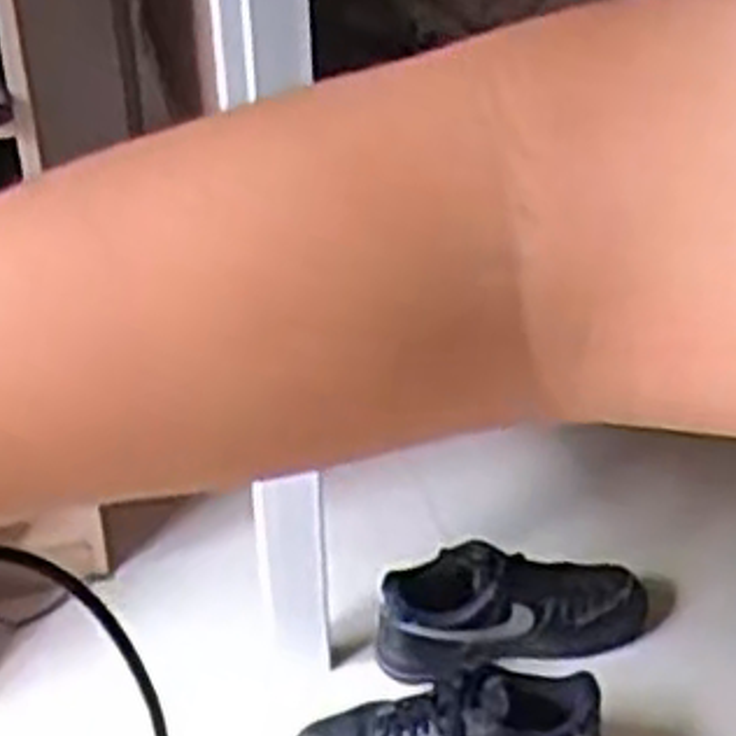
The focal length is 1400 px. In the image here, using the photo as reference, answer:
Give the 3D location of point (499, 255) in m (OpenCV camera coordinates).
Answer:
(0.025, -0.022, 0.268)

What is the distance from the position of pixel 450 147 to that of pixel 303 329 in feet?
0.157

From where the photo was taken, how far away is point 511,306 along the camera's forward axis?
274 mm

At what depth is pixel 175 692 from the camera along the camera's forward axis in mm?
1463

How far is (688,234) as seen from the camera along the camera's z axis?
0.830ft

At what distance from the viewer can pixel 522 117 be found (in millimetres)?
265

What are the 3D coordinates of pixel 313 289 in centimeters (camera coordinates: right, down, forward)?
(-1.1, -1.6, 27.9)

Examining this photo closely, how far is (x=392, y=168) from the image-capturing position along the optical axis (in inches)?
10.66

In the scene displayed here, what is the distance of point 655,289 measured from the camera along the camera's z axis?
261 mm

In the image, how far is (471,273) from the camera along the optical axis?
27.0 cm

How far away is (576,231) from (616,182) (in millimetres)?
12

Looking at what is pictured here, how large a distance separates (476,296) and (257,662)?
1.252 meters

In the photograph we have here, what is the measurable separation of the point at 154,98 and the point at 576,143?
174.3cm

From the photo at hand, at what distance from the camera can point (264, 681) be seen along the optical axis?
1.477 m

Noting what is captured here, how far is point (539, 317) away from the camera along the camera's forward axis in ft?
0.903

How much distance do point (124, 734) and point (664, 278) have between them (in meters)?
1.292

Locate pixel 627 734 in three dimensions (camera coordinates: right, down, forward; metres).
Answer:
(0.254, 0.358, 1.384)
